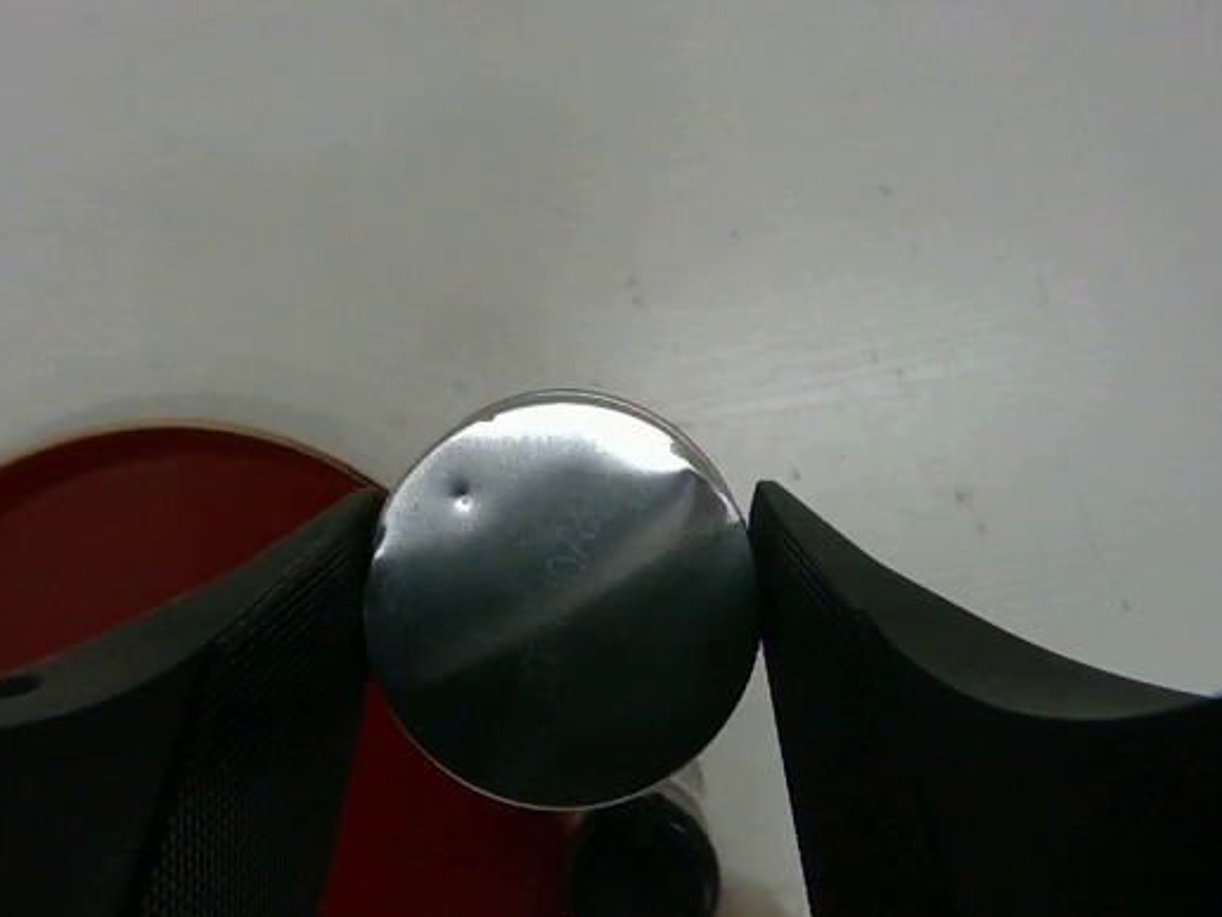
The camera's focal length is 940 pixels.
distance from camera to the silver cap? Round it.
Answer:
0.13 m or so.
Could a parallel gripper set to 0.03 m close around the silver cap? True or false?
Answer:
False.
